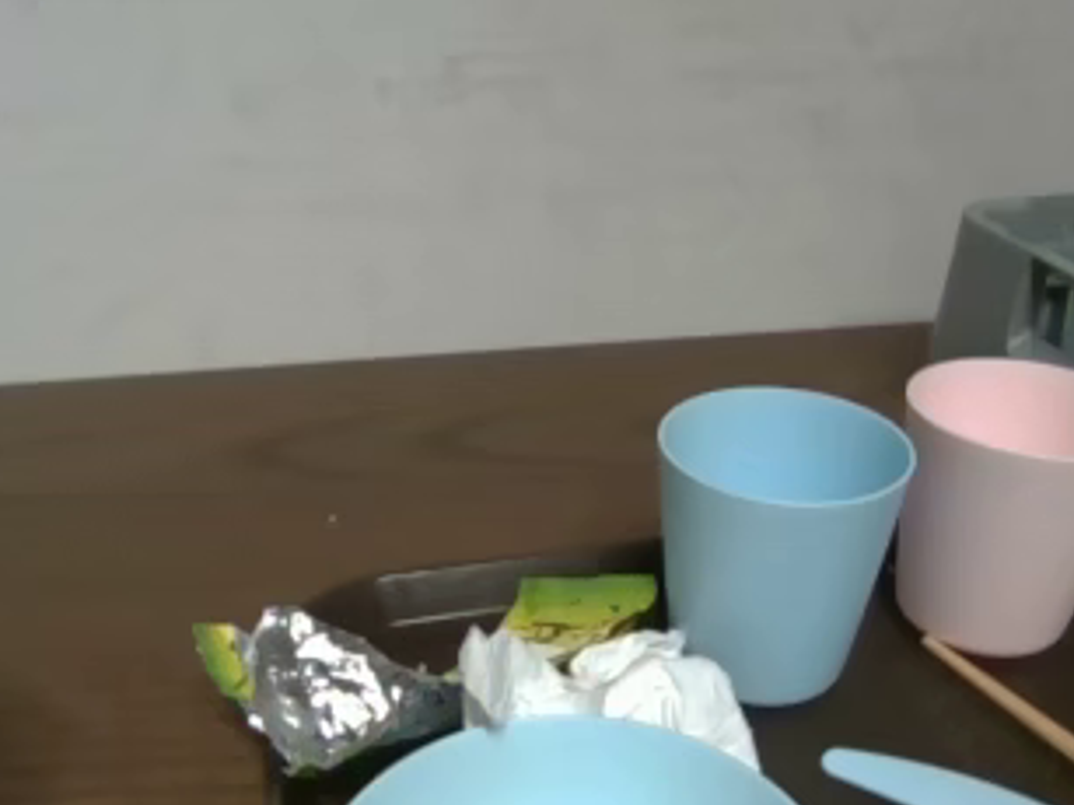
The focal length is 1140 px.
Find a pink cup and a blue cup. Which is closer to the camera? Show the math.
Pink cup: at (1065, 484), depth ≈ 33.4 cm
Blue cup: at (785, 463), depth ≈ 36.8 cm
Depths: 33.4 < 36.8
Closer: pink cup
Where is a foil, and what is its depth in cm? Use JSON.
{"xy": [341, 705], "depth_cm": 33.1}
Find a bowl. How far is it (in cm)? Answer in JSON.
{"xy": [543, 803], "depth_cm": 28.5}
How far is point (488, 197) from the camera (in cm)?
58.0
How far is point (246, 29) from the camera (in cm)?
52.7
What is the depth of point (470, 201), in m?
0.58
